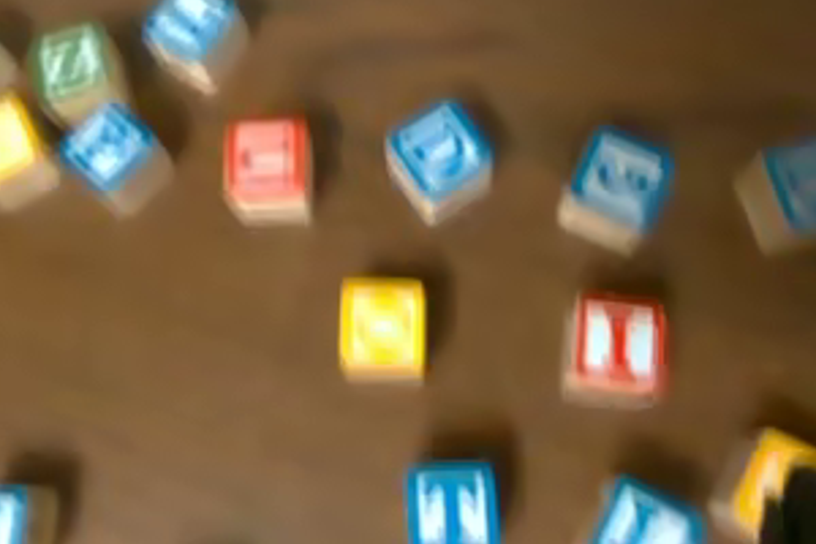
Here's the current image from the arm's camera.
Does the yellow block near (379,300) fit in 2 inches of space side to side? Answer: yes
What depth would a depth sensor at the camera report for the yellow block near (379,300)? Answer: The yellow block near (379,300) lies at roughly 12.7 inches from the camera.
